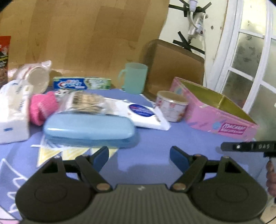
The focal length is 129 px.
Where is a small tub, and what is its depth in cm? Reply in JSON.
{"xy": [170, 106], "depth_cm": 29.1}
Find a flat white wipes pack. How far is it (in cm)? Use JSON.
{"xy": [141, 113], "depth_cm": 26.0}
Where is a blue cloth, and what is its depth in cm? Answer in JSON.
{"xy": [155, 143], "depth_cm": 22.3}
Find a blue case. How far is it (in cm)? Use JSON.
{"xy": [88, 127], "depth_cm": 16.7}
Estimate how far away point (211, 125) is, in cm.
30.1
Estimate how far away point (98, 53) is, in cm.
41.2
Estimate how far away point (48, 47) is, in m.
0.32
